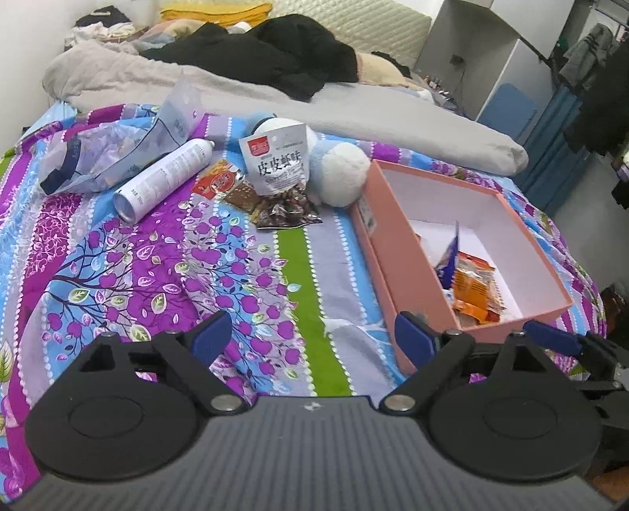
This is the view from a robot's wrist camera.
Of the white spray can seen at (165, 181) and the rumpled grey duvet seen at (354, 114), is the latter farther from the camera? Answer: Yes.
Need depth of the crumpled translucent plastic bag seen at (114, 153) from the camera. In metres, please. No need to be exact. Leave out the unit. Answer: 0.40
Please tell me the depth of the point at (293, 389) as seen from the camera. In metres, please. No need to be exact. Leave out the unit. Answer: 0.29
